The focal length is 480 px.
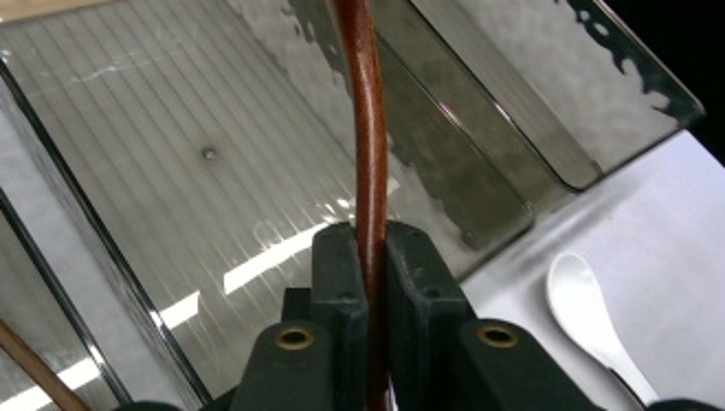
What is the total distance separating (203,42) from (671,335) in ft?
1.142

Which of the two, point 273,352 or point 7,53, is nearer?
point 273,352

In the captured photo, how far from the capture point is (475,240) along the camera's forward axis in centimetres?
27.3

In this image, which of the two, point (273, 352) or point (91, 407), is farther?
point (91, 407)

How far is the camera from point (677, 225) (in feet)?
1.219

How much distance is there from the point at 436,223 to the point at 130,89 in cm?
18.5

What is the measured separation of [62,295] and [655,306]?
1.140ft

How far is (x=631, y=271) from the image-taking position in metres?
0.331

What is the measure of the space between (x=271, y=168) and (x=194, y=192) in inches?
1.78

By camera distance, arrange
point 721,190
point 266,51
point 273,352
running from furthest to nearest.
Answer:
point 721,190
point 266,51
point 273,352

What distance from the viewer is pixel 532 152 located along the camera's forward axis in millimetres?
227

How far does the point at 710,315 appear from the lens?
338mm

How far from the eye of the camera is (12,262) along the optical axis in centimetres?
19.2

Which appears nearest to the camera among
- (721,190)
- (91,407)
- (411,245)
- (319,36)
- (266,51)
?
(411,245)

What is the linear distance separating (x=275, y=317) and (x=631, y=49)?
0.928 ft

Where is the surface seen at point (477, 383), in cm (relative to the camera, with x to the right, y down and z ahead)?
(1.5, 2.3, 6.2)

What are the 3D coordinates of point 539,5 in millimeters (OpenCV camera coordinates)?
(126, -143, 359)

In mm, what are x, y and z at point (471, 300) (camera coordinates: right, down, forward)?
(61, 54, 272)

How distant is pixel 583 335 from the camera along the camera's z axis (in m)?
0.286

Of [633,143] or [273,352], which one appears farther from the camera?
[633,143]

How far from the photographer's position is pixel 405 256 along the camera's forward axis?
0.090 metres

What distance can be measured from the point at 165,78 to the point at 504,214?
0.197m

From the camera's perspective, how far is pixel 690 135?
1.433 ft
